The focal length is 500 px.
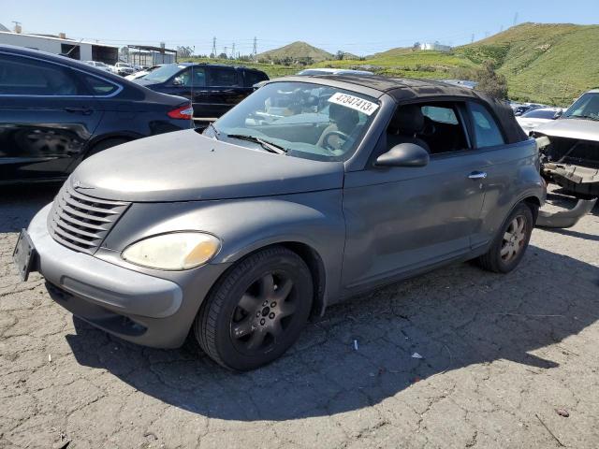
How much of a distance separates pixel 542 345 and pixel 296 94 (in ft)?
8.62

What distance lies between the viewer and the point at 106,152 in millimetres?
3381

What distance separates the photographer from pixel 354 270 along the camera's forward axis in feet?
10.6

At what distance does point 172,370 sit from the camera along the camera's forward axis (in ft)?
9.31

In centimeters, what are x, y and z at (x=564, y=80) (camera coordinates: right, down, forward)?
(2922, -1582, 5506)

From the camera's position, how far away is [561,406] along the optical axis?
296 centimetres

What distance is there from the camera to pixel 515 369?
3.27 m

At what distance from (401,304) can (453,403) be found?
3.93 feet

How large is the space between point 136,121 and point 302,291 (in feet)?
11.6

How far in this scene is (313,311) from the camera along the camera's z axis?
3209 millimetres

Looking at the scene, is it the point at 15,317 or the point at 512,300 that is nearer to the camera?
the point at 15,317

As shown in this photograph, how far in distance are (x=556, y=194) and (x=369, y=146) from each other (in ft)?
21.1

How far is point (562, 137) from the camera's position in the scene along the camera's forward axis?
7.97 meters

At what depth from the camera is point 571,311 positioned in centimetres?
430

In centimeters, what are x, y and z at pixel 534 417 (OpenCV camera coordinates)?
(133, 109, 283)

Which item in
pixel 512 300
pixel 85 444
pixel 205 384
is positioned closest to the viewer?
pixel 85 444

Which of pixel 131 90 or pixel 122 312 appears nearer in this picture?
pixel 122 312

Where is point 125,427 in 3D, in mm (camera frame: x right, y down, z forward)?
(-826, 964, 2379)

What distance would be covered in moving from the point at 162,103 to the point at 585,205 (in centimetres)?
510

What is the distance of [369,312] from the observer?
12.4ft

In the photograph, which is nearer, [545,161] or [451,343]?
[451,343]

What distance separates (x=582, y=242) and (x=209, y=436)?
18.7 ft

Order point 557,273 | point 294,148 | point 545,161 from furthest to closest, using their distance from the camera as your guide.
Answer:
point 545,161 > point 557,273 > point 294,148
